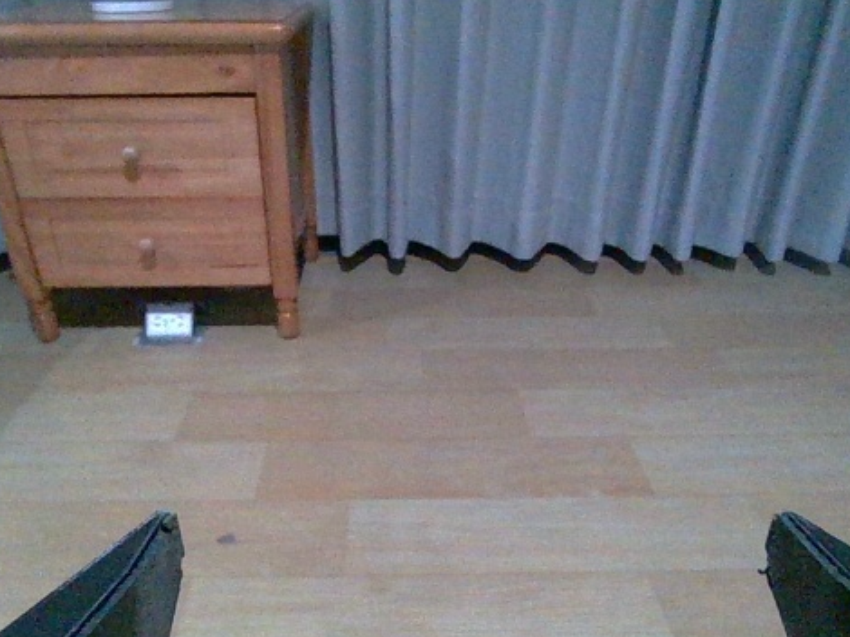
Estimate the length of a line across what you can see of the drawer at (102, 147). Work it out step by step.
Physical size ≈ 38.0 cm
Edge pixels: (4, 147), (257, 147)
Size in pixels = 257 − 4 = 253 px
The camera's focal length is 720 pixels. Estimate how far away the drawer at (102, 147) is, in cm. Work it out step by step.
Depth = focal length × physical size / size in pixels = 720 × 38.0 / 253 = 108.1 cm
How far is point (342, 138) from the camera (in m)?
1.342
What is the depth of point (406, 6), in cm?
122.1
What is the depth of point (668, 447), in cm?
102.0
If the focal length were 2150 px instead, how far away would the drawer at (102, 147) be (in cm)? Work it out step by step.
Depth = focal length × physical size / size in pixels = 2150 × 38.0 / 253 = 322.9 cm
